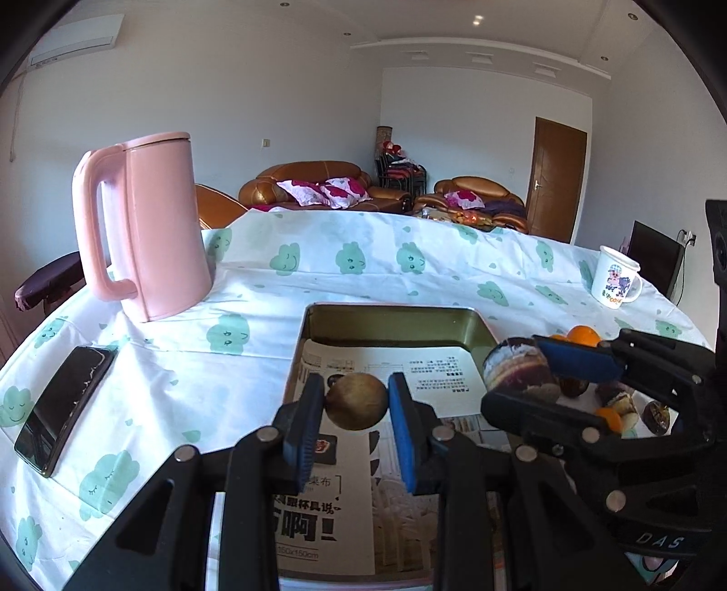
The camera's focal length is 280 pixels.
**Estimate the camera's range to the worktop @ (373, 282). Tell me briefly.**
0.370 m, roughly.

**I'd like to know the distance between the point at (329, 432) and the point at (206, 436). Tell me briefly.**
Best guess: 0.086 m.

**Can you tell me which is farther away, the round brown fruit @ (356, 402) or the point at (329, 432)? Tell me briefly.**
The point at (329, 432).

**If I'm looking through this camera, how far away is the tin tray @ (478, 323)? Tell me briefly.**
0.223 m from the camera.

